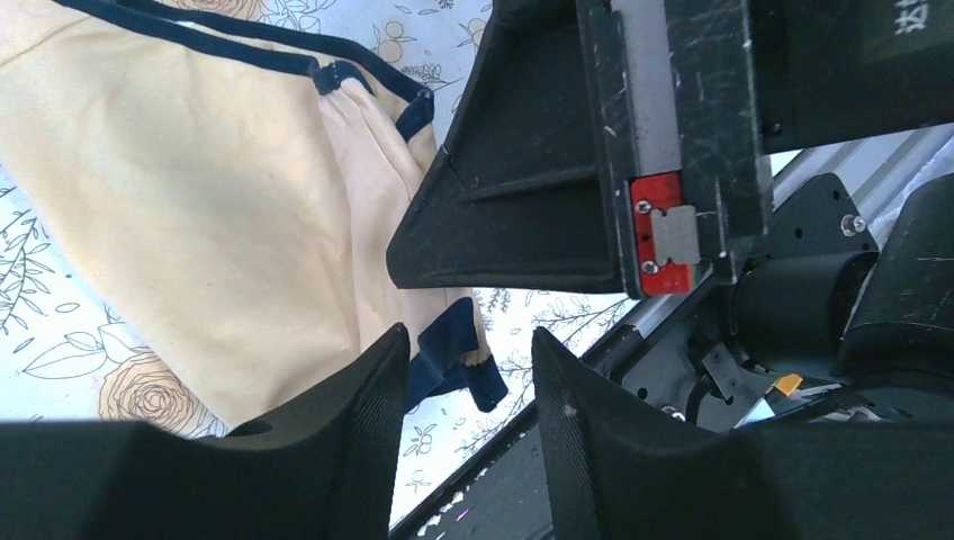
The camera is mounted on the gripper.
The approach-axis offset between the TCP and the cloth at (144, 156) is 78 millimetres.
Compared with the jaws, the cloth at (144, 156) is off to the left.
